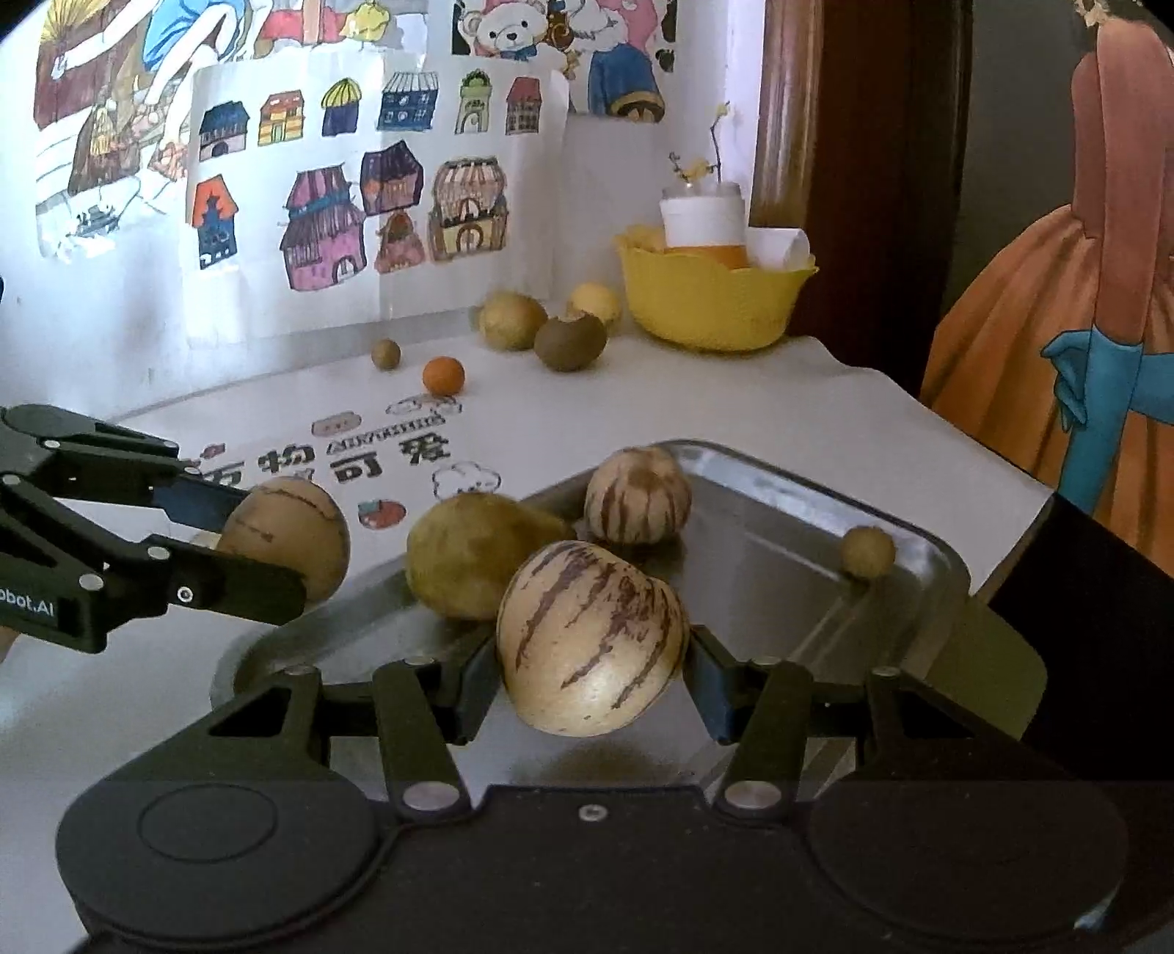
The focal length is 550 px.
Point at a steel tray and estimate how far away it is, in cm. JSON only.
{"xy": [752, 568], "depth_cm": 25.7}
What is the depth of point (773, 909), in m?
0.037
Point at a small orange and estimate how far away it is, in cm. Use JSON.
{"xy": [442, 372], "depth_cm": 40.2}
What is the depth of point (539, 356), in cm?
45.2
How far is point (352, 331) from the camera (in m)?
0.462
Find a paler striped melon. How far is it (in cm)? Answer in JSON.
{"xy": [593, 637], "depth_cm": 12.0}
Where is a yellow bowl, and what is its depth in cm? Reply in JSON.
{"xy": [698, 303], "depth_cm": 46.2}
